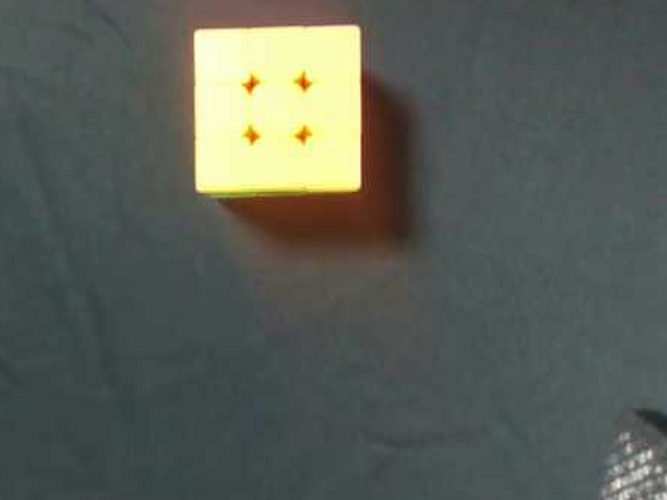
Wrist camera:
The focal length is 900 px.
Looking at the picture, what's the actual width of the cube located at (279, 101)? 5.7 cm
